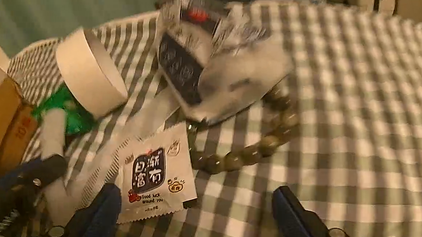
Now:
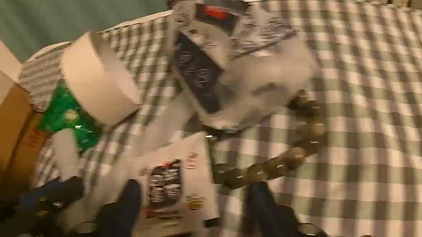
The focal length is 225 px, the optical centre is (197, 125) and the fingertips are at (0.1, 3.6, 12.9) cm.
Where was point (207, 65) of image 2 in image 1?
[190, 63]
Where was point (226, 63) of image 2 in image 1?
[207, 61]
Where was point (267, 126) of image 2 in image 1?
[244, 117]
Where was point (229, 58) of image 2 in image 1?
[209, 56]
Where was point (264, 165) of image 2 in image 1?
[240, 152]
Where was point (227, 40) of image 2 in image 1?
[209, 40]
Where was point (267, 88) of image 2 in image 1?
[243, 83]
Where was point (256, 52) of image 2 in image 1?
[233, 51]
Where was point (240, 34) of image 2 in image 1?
[220, 35]
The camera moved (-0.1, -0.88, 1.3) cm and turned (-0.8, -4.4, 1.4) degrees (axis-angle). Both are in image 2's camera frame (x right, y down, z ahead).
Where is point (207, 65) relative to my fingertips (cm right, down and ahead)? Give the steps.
Same point in image 1: (190, 63)
Lens distortion: small
Without the rotation = (190, 63) rotated by (0.8, 4.4, -1.4) degrees = (206, 60)
Parallax in y = 60 - 65 = -5 px, too small to triangulate
Depth by eye ≈ 14.4 cm
Right of the camera ≈ 0.7 cm
Down from the camera ≈ -4.0 cm
Offset = (right, down, depth) - fingertips = (0.7, -4.0, 14.4) - (0.1, 3.6, 12.9) = (0.6, -7.6, 1.5) cm
Between the fingers? no
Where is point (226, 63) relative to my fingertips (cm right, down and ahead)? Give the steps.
Same point in image 1: (207, 61)
Lens distortion: small
Without the rotation = (207, 61) rotated by (0.8, 4.4, -1.4) degrees = (223, 57)
Parallax in y = 57 - 63 = -6 px, too small to triangulate
Depth by eye ≈ 12.8 cm
Right of the camera ≈ 1.7 cm
Down from the camera ≈ -3.7 cm
Offset = (right, down, depth) - fingertips = (1.7, -3.7, 12.8) - (0.1, 3.6, 12.9) = (1.6, -7.3, -0.1) cm
Between the fingers? no
